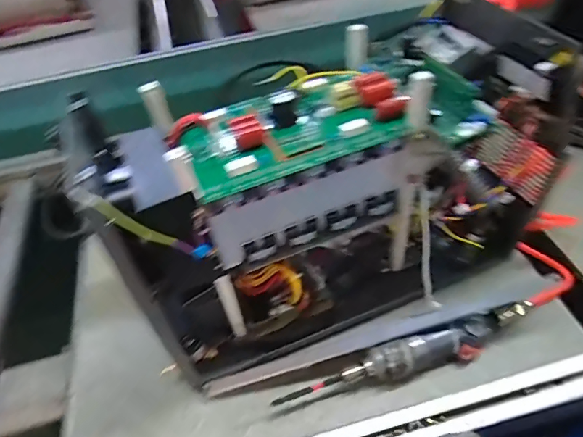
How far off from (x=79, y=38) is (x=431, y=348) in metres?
1.34

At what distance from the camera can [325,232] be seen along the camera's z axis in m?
0.47

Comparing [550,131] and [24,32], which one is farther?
[24,32]

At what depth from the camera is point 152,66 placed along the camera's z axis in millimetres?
1114

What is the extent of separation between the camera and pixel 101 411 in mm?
496

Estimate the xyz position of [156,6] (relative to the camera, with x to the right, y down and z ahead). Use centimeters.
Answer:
(-43.5, -68.4, 140.1)

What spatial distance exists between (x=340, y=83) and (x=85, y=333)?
45.8cm

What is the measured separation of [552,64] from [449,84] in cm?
8.7

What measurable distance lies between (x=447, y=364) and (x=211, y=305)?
27.9 cm

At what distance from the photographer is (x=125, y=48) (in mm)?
1346

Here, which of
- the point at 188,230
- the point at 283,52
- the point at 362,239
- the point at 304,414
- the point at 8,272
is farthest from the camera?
the point at 283,52

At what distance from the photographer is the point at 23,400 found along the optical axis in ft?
2.42

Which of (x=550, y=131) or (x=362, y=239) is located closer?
(x=550, y=131)

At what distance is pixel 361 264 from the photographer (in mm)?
563

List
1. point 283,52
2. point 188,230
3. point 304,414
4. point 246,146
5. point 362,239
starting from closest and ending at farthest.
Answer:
point 188,230, point 246,146, point 304,414, point 362,239, point 283,52

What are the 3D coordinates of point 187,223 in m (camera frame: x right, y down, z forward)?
(-0.089, 0.004, 0.369)

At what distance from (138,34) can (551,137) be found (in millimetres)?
1265

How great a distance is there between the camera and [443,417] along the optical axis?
475mm

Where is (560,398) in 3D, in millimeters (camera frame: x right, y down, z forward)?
(296, 199, 485)

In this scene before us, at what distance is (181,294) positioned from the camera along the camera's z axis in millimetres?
431

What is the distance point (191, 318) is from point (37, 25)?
120.4 centimetres

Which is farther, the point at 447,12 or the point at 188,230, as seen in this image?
the point at 447,12

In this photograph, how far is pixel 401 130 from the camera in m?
0.41
